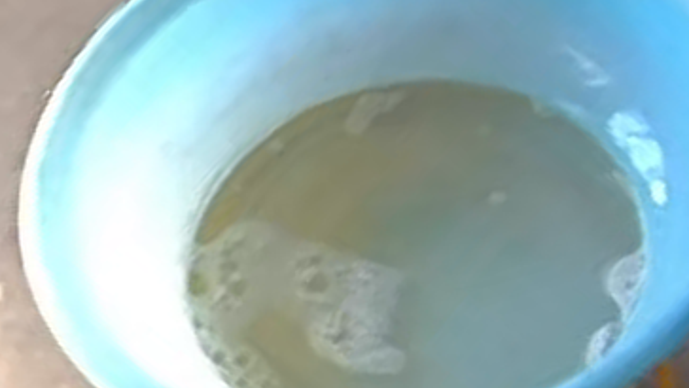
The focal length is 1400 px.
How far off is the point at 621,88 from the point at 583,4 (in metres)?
0.053

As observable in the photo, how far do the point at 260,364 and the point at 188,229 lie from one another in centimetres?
10.2

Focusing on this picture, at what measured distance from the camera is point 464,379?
707 mm

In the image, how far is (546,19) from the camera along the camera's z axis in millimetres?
786

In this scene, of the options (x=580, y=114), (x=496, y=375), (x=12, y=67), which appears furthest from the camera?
(x=12, y=67)

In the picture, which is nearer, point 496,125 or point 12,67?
point 496,125

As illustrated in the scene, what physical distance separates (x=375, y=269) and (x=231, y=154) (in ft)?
0.418

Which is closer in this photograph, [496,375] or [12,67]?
[496,375]

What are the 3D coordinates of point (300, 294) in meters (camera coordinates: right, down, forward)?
(-0.022, 0.052, 0.735)

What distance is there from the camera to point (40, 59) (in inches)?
49.80

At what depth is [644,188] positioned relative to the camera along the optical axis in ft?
2.430

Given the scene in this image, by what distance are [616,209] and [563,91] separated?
0.082 meters

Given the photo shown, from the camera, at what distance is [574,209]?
75.0 cm

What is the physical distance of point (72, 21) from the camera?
1.285 meters

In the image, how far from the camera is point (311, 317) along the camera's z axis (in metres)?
0.727

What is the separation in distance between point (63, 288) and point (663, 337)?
0.893 feet

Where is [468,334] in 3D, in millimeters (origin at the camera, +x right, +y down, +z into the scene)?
(64, 72, 720)

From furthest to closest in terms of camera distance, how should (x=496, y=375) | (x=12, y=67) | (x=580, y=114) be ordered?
(x=12, y=67), (x=580, y=114), (x=496, y=375)

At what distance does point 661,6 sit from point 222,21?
0.800 feet

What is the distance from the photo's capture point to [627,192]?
2.451ft

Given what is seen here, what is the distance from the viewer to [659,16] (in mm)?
721

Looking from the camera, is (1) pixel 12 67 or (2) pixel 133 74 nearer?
(2) pixel 133 74

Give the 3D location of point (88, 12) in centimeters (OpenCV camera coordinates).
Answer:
(-22.7, -16.3, 129.0)
